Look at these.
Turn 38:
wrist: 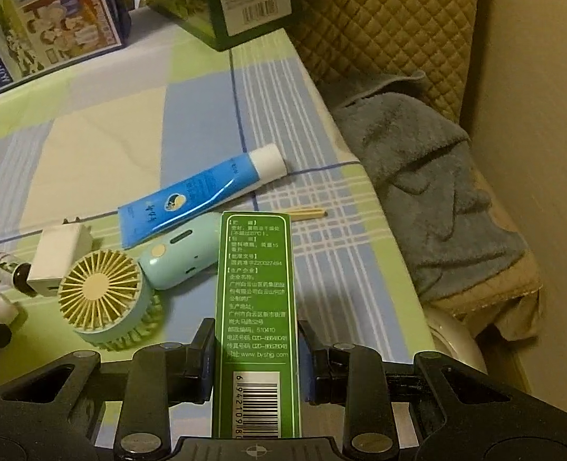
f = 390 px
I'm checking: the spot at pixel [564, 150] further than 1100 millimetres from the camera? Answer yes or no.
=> No
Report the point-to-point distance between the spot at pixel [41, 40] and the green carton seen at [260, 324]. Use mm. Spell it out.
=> Five hundred thirty-four millimetres
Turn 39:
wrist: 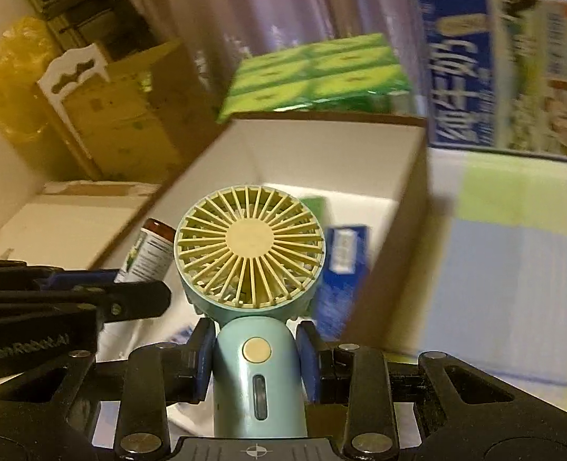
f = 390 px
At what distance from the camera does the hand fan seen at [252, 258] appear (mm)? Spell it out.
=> One hundred forty-one millimetres
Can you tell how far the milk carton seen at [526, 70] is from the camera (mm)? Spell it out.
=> Three hundred sixty-seven millimetres
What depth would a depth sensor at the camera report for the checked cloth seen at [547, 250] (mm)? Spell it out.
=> Three hundred forty-eight millimetres
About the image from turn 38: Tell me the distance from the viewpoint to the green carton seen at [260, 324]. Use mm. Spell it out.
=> One hundred twenty-seven millimetres
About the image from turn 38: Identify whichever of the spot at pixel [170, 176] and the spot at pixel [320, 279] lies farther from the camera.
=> The spot at pixel [170, 176]
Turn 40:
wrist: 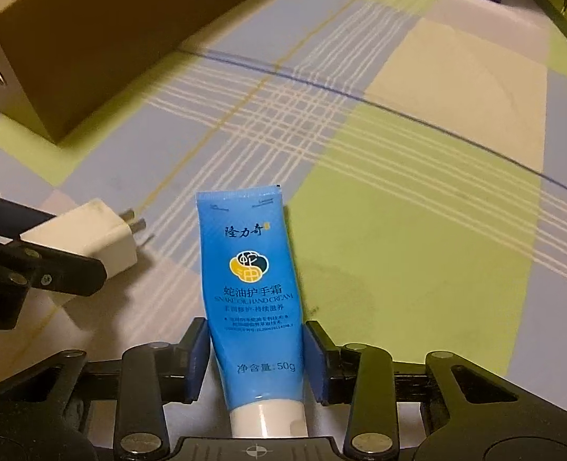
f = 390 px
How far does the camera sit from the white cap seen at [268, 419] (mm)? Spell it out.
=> One hundred nineteen millimetres
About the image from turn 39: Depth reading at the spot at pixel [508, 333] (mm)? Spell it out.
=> Three hundred six millimetres
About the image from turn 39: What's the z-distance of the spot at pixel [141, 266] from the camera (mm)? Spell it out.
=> One hundred ninety-one millimetres
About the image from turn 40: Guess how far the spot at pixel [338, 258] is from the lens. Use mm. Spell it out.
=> Two hundred three millimetres
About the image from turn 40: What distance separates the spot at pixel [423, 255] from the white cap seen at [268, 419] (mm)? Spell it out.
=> One hundred twenty-six millimetres
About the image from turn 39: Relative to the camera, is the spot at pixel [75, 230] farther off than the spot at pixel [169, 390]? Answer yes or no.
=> Yes
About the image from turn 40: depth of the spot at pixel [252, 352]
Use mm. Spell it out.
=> One hundred thirty-four millimetres
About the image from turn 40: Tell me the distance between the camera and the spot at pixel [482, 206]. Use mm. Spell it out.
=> Two hundred twenty-one millimetres
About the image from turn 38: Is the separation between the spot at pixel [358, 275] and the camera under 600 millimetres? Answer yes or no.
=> Yes
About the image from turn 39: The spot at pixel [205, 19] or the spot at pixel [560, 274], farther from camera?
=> The spot at pixel [205, 19]
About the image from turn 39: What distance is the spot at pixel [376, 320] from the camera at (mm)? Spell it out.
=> Two hundred ninety-six millimetres
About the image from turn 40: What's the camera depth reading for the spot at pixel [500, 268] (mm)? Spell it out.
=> One hundred ninety-seven millimetres
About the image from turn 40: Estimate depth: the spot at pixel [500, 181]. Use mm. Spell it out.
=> Two hundred thirty-two millimetres
